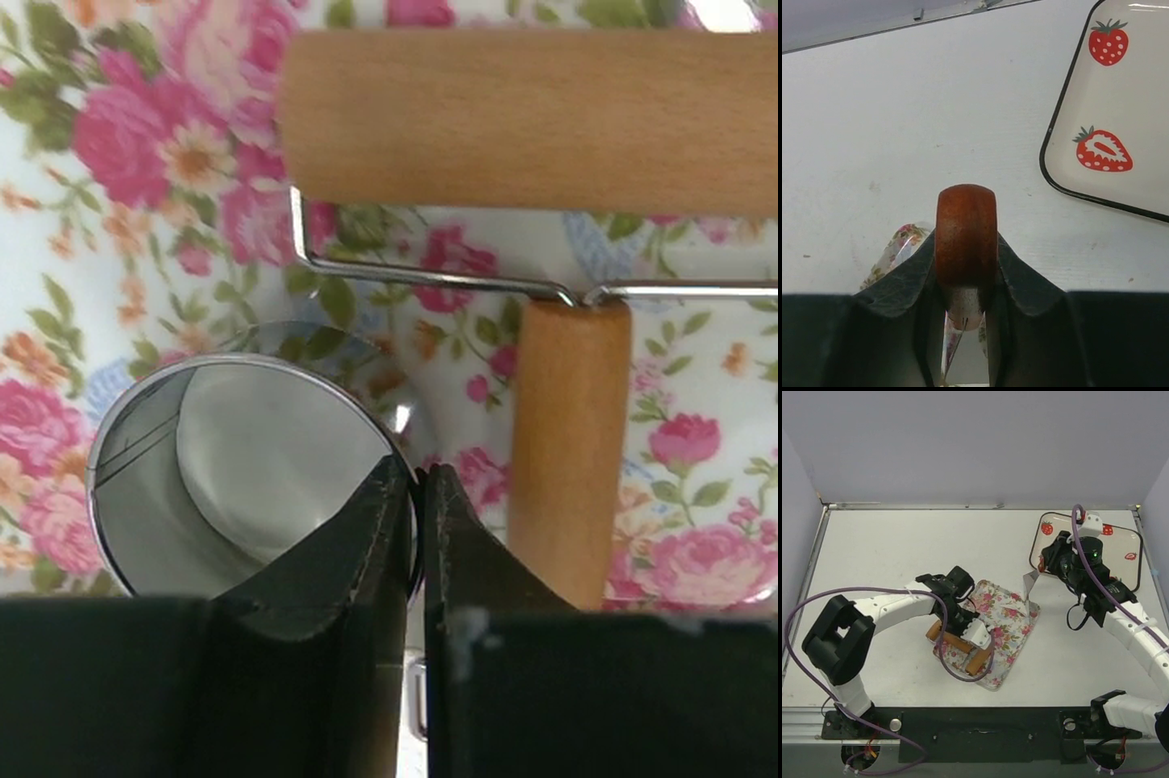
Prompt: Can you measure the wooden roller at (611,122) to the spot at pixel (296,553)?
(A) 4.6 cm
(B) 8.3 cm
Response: (B) 8.3 cm

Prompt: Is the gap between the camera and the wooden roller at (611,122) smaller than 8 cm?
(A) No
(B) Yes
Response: (A) No

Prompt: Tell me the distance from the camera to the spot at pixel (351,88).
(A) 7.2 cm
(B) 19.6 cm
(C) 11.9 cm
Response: (C) 11.9 cm

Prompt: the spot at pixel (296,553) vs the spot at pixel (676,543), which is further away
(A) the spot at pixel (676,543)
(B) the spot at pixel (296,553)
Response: (A) the spot at pixel (676,543)

